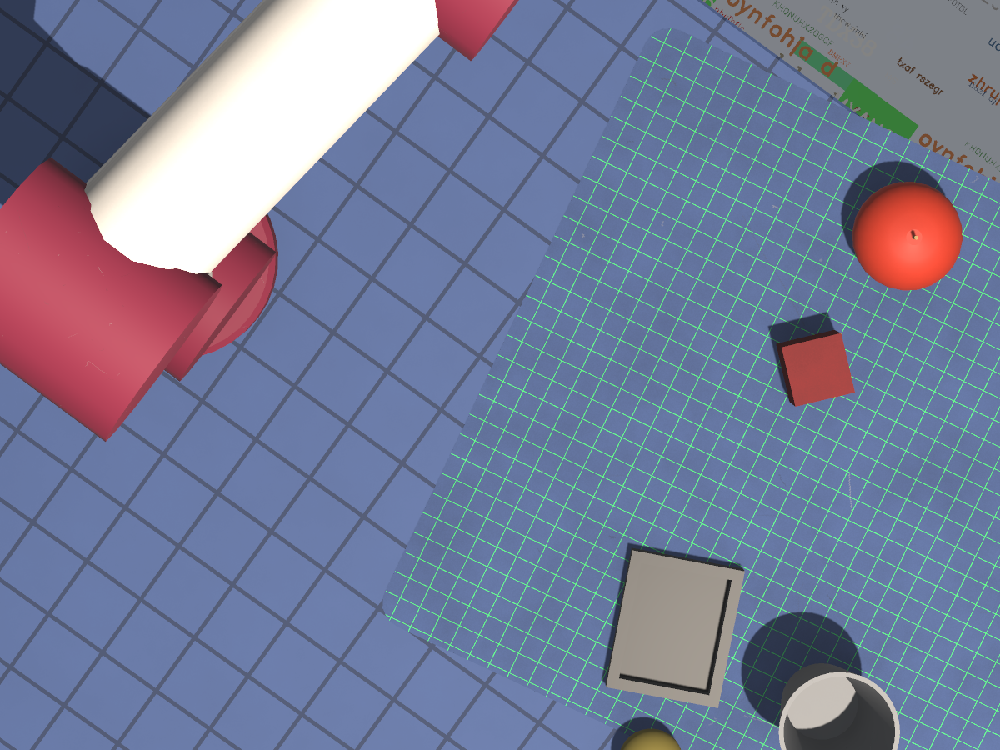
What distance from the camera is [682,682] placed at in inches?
82.48

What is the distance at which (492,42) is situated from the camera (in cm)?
206.9

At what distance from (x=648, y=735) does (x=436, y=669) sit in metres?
0.148

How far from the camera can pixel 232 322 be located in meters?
2.045

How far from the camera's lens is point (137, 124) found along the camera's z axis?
2071 mm

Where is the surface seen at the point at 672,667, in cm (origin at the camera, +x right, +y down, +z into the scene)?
(11.5, 19.4, 209.4)

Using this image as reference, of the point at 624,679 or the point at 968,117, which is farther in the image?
the point at 968,117

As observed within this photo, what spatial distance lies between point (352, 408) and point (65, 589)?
22.6cm

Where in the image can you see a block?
(815,367)

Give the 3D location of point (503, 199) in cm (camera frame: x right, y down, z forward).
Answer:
(0.2, -11.5, 207.6)

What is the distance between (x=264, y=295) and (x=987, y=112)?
1072 mm

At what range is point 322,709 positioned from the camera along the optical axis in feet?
6.884

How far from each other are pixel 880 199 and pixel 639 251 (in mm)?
164

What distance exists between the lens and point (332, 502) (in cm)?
208.9

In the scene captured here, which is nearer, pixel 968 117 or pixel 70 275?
pixel 70 275

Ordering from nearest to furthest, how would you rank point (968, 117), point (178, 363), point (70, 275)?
1. point (70, 275)
2. point (178, 363)
3. point (968, 117)

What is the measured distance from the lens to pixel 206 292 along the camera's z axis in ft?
5.161

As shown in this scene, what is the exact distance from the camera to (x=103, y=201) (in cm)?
156.8
